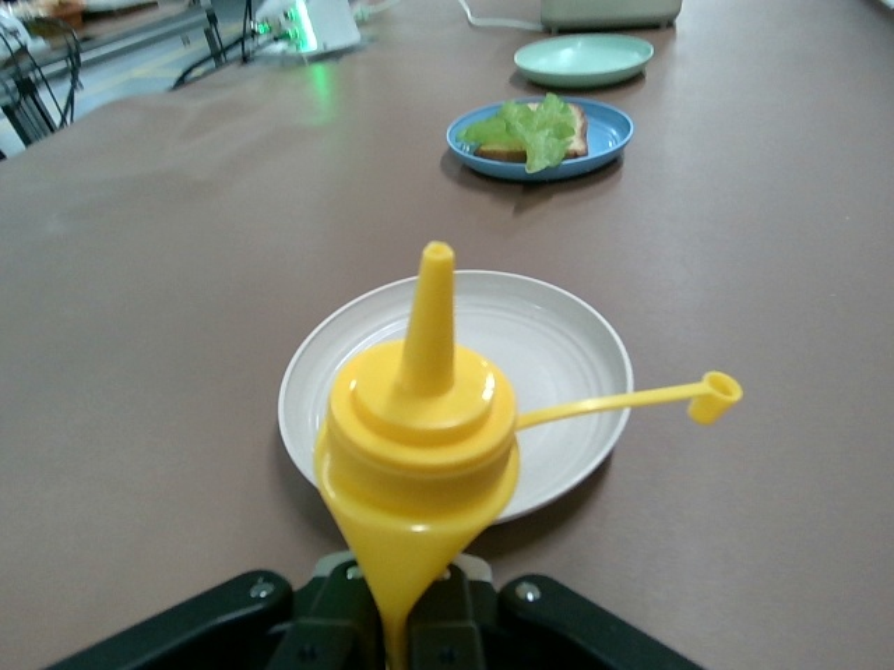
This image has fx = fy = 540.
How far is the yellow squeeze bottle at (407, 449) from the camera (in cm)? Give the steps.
Real span: about 4.0 cm
Endpoints: (330, 402), (502, 508)
Span in the image = sqrt((502 - 330)^2 + (508 - 402)^2) = 202 px
Depth = focal length * real span / span in the image = 540 * 4.0 / 202 = 10.7 cm
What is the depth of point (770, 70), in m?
0.736
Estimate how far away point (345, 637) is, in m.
0.091
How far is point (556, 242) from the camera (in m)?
0.451
